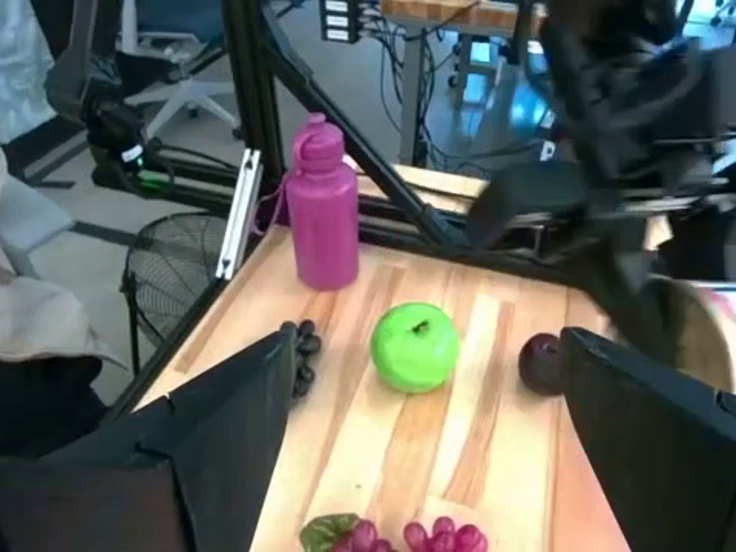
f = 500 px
The estimated depth of the point at (68, 152) from the camera is 236.0 centimeters.
The picture puts the point at (60, 338) at a depth of 78.1 centimeters.
The range from the camera to the point at (707, 267) is 24.7 centimeters.
Between the point at (335, 428) and the point at (655, 509), the greater distance from the camera belongs to the point at (335, 428).
Along the optical axis, the point at (419, 385) is offset behind the point at (611, 460) by 35.3 centimeters.
